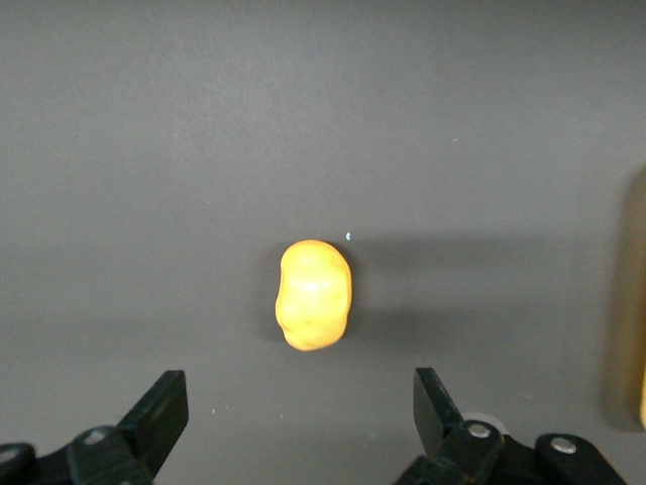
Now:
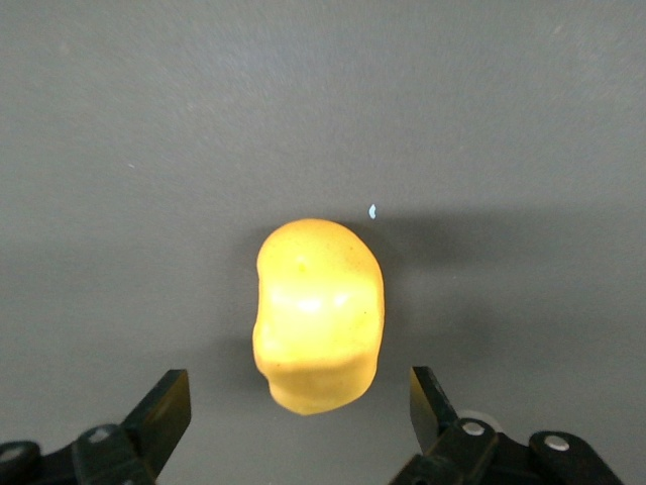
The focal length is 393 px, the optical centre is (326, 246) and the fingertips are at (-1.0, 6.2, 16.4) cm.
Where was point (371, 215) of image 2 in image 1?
[347, 238]
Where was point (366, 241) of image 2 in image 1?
[343, 255]
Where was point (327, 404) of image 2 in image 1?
[318, 345]
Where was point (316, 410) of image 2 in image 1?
[311, 348]
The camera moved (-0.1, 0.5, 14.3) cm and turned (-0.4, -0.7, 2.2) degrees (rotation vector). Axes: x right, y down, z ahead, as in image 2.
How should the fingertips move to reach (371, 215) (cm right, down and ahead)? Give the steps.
Match in image 1: (347, 238)
Lens distortion: small
With the camera's turn undone = (347, 238) rotated by (0.4, 0.7, -2.2) degrees = (351, 234)
Shift in x = 351 − 371 = -20 px
Pixels from centre = 351 − 326 = 25 px
Depth = (focal length × move right − pixels from centre × move ahead) / shift = (393 × (-0.1) − 25 × 14.3) / (-20) = (-39.3 − 357.5) / (-20) = -396.8 / (-20) = 19.8 cm
Right of the camera = (x − centre x) × depth / focal length = (371 − 326) × 19.8 / 393 = 2.3 cm
Down from the camera = (y − centre y) × depth / focal length = (215 − 246) × 19.8 / 393 = -1.6 cm
From the fingertips = (right, down, depth) − fingertips = (2.3, -1.6, 19.8) − (-1.0, 6.2, 16.4) = (3.3, -7.8, 3.4) cm
Would the fingertips close on that exact spot? no
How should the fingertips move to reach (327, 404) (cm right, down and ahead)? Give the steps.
Match in image 1: (318, 345)
Lens distortion: small
With the camera's turn undone = (318, 345) rotated by (0.4, 0.7, -2.2) degrees = (327, 342)
Shift in y = 342 − 404 = -62 px
Pixels from centre = 342 − 246 = 96 px
Depth = (focal length × move down − pixels from centre × move ahead) / shift = (393 × 0.5 − 96 × 14.3) / (-62) = (196.5 − 1372.8) / (-62) = -1176.3 / (-62) = 19.0 cm
Right of the camera = (x − centre x) × depth / focal length = (327 − 326) × 19.0 / 393 = 0.0 cm
Down from the camera = (y − centre y) × depth / focal length = (404 − 246) × 19.0 / 393 = 7.6 cm
From the fingertips = (right, down, depth) − fingertips = (0.0, 7.6, 19.0) − (-1.0, 6.2, 16.4) = (1.0, 1.4, 2.6) cm
Would the fingertips close on that exact spot? no
